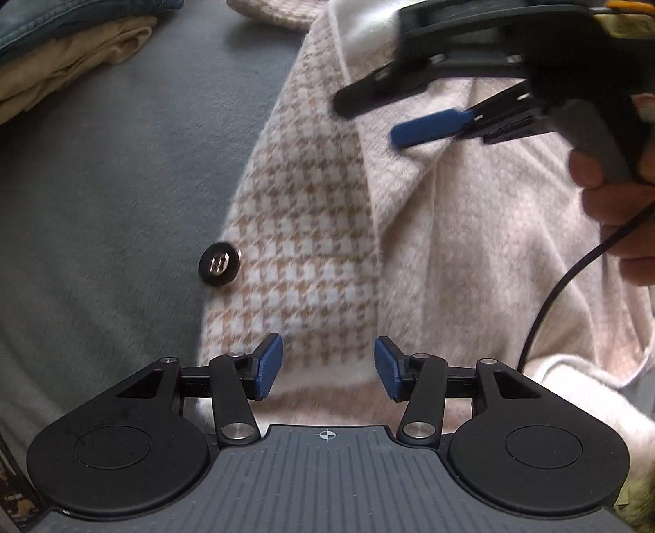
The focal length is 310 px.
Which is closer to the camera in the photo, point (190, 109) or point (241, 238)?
point (241, 238)

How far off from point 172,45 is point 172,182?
0.156m

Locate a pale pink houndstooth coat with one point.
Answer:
(310, 229)

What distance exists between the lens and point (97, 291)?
0.523 ft

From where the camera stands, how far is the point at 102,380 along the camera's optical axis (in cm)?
15.0

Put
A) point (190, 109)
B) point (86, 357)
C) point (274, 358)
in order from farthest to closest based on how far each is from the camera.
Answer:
point (190, 109)
point (86, 357)
point (274, 358)

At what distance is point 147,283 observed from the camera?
170 mm

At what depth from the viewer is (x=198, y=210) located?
0.185 m

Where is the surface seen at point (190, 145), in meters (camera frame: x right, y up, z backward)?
(-0.098, 0.090, -0.191)

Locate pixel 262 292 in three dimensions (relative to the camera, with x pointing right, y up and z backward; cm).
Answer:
(-3.4, -1.2, -15.7)

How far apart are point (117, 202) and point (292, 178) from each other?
12.7cm

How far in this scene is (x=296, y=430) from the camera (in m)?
0.067

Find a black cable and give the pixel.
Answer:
(569, 274)

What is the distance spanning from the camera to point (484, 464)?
0.158 feet

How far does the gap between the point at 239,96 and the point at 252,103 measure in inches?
0.53

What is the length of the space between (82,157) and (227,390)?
219 millimetres

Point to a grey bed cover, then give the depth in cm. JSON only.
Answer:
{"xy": [107, 197], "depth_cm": 17.0}

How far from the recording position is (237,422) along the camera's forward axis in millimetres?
68

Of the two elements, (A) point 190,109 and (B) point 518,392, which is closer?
(B) point 518,392

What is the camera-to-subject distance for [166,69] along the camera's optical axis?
0.638 ft
